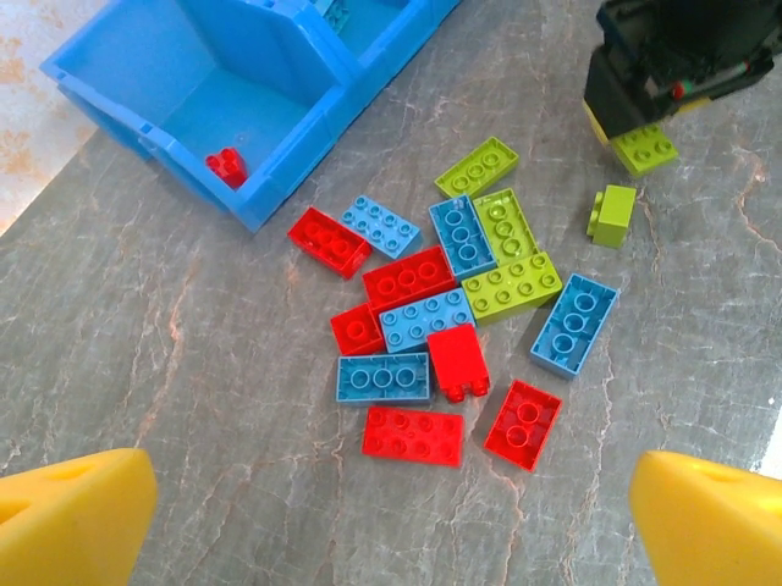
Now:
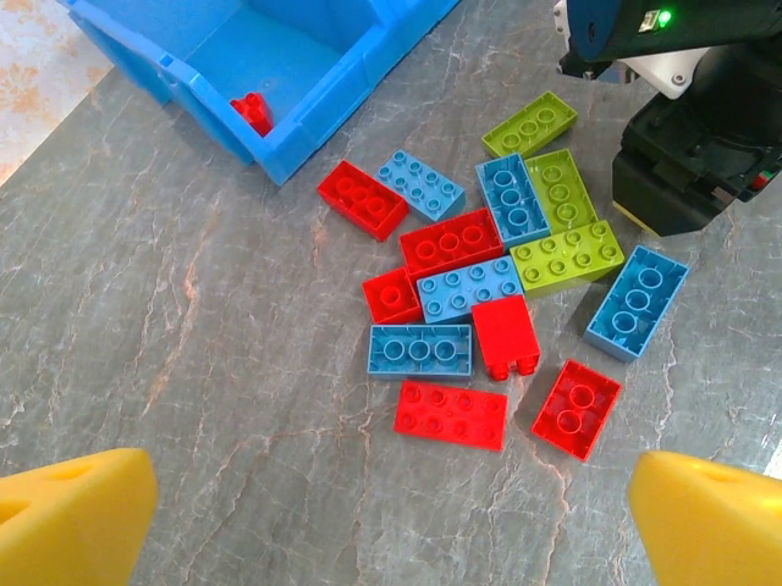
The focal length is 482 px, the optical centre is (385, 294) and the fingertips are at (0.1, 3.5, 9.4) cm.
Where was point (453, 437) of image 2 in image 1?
[415, 457]
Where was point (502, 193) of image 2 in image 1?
[453, 231]
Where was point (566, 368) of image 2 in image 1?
[513, 387]
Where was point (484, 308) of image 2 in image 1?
[438, 336]
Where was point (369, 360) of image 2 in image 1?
[338, 389]
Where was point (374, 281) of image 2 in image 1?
[341, 317]
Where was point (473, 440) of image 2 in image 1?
[433, 458]
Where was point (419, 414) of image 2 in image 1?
[384, 437]
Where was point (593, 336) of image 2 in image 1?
[536, 357]
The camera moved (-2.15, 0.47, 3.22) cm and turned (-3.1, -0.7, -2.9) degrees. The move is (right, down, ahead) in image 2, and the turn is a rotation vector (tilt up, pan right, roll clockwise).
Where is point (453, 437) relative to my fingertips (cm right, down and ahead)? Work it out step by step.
Match in image 1: (415, 457)
Lens distortion: small
With the camera's turn undone = (415, 457) rotated by (3.1, 0.7, 2.9) degrees = (413, 430)
Disparity in x = 413 − 453 = -40 px
Pixels from centre = 413 − 385 = 28 px
Depth = (focal length × move right − pixels from centre × move ahead) / disparity = (482 × (-2.15) − 28 × 3.22) / (-40) = (-1036.3 − 90.16) / (-40) = -1126.46 / (-40) = 28.2 cm
Right of the camera = (x − centre x) × depth / focal length = (453 − 385) × 28.2 / 482 = 4.0 cm
Down from the camera = (y − centre y) × depth / focal length = (437 − 294) × 28.2 / 482 = 8.4 cm
Offset = (right, down, depth) − fingertips = (4.0, 8.4, 28.2) − (0.1, 3.5, 9.4) = (3.9, 4.9, 18.8) cm
Is that point where the fingertips would close? no
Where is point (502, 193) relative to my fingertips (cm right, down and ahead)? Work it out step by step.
Match in image 1: (453, 231)
Lens distortion: small
With the camera's turn undone = (453, 231) rotated by (3.1, 0.7, 2.9) degrees = (463, 208)
Disparity in x = 463 − 502 = -39 px
Pixels from centre = 463 − 385 = 78 px
Depth = (focal length × move right − pixels from centre × move ahead) / disparity = (482 × (-2.15) − 78 × 3.22) / (-39) = (-1036.3 − 251.16) / (-39) = -1287.46 / (-39) = 33.0 cm
Right of the camera = (x − centre x) × depth / focal length = (502 − 385) × 33.0 / 482 = 8.0 cm
Down from the camera = (y − centre y) × depth / focal length = (193 − 294) × 33.0 / 482 = -6.9 cm
Offset = (right, down, depth) − fingertips = (8.0, -6.9, 33.0) − (0.1, 3.5, 9.4) = (7.9, -10.4, 23.6) cm
Is that point where the fingertips would close? no
